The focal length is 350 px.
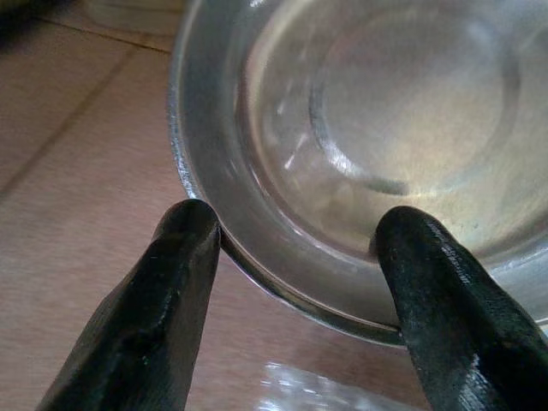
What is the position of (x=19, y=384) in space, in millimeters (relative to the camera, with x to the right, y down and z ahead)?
(-73, 50, 97)

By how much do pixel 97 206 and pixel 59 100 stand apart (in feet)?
0.214

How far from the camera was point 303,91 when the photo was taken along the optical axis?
5.21 inches

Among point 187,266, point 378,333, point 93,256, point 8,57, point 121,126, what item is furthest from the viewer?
point 8,57

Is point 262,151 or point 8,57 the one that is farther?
point 8,57

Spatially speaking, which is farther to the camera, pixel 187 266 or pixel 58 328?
pixel 58 328

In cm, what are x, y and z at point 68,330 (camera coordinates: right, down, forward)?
(-6.4, 3.8, 10.5)

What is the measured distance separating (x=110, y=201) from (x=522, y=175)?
14.8cm

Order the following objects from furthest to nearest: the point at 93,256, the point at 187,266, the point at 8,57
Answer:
the point at 8,57
the point at 93,256
the point at 187,266

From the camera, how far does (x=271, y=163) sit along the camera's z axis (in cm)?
13.0

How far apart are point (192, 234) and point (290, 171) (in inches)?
2.22

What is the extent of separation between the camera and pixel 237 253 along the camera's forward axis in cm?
10.7

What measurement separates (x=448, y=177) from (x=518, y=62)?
4.7cm

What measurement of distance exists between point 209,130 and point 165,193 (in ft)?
0.094

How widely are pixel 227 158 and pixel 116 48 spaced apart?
10.6 centimetres

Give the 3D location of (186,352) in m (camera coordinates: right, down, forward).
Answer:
(-0.019, 0.030, 0.071)

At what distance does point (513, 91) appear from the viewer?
4.69 inches

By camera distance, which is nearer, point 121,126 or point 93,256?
point 93,256

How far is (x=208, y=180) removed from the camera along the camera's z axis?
4.73 inches

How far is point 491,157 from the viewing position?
4.67 inches

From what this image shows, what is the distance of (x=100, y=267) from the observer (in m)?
0.116

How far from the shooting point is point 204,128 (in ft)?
0.414

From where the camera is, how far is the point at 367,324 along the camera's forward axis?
9.4 centimetres
